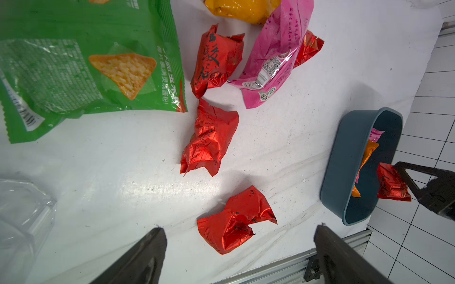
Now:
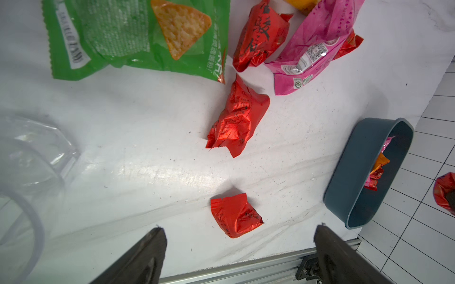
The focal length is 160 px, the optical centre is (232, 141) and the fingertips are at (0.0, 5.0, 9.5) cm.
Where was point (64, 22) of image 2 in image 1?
[10, 95]
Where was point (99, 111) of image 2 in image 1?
[68, 159]
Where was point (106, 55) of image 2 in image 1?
[60, 112]
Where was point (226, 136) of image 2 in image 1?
[199, 159]
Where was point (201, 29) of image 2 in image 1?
[148, 70]
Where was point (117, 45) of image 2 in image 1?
[68, 101]
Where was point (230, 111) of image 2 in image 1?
[197, 136]
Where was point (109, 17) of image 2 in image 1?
[52, 80]
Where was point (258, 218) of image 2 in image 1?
[248, 230]
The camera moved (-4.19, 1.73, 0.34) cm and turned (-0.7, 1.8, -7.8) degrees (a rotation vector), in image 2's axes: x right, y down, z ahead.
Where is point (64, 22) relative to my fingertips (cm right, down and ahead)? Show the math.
In image 1: (10, 95)
Lens distortion: small
Without the rotation = (10, 95) rotated by (0.7, -1.8, 7.8) degrees = (3, 59)
Shift in x = 3 - 64 = -61 px
Pixels from centre = 3 - 232 = -229 px
Depth = (focal length × move right - pixels from centre × move ahead) / shift = (160 × (-4.19) - (-229) × 0.34) / (-61) = (-670.4 - (-77.86)) / (-61) = -592.54 / (-61) = 9.7 cm
Right of the camera ≈ -10.2 cm
Down from the camera ≈ -6.8 cm
From the fingertips = (right, down, depth) - fingertips = (-10.2, -6.8, 9.7) - (0.0, 5.0, 9.5) = (-10.2, -11.8, 0.2) cm
Between the fingers? no
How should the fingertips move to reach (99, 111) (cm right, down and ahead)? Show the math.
In image 1: (68, 159)
Lens distortion: small
Without the rotation = (68, 159) rotated by (0.7, -1.8, 7.8) degrees = (57, 134)
Shift in x = 57 - 99 = -42 px
Pixels from centre = 57 - 232 = -175 px
Depth = (focal length × move right - pixels from centre × move ahead) / shift = (160 × (-4.19) - (-175) × 0.34) / (-42) = (-670.4 - (-59.5)) / (-42) = -610.9 / (-42) = 14.5 cm
Right of the camera = (x - centre x) × depth / focal length = (99 - 232) × 14.5 / 160 = -12.1 cm
Down from the camera = (y - centre y) × depth / focal length = (111 - 141) × 14.5 / 160 = -2.7 cm
From the fingertips = (right, down, depth) - fingertips = (-12.1, -2.7, 14.5) - (0.0, 5.0, 9.5) = (-12.1, -7.7, 5.0) cm
Between the fingers? no
